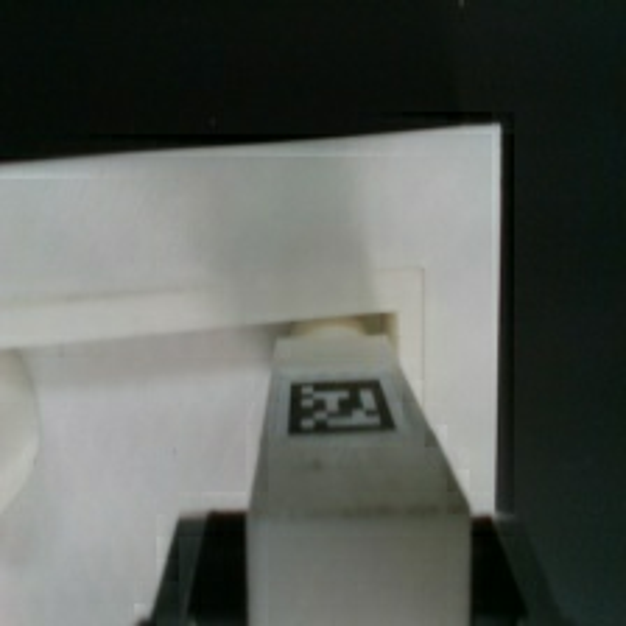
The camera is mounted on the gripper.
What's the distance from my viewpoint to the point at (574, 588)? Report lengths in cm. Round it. 17cm
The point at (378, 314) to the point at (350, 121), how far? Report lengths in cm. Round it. 4cm
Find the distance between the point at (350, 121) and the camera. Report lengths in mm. 142mm
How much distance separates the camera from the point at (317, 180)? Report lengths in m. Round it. 0.12m
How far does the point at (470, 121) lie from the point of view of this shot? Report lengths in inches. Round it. 6in
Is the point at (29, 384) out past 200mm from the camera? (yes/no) No
